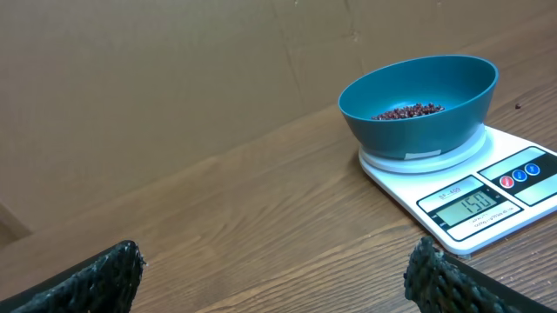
Input: how much to nudge the hand left or right for the white scale at x=476, y=190
(A) 19.1 centimetres to the right (B) 19.1 centimetres to the left
Output: A
Input: How far should the end effector advance along its axis to be level with the teal-blue bowl at x=451, y=81?
(A) 65.6 centimetres (B) 44.0 centimetres (C) 29.5 centimetres (D) 97.7 centimetres
Output: C
Input: Would the gripper have to move left or right to meet the teal-blue bowl at x=451, y=81?
(A) right (B) left
Output: A
Input: How far forward of the tool tip is the white scale at x=476, y=190, along the tool axis?
(A) 15.9 centimetres (B) 53.6 centimetres (C) 29.2 centimetres
Output: A
Input: What is the up/down distance the TCP must travel in the tool frame to align with the teal-blue bowl at x=451, y=81?
Output: 0.2 centimetres up.
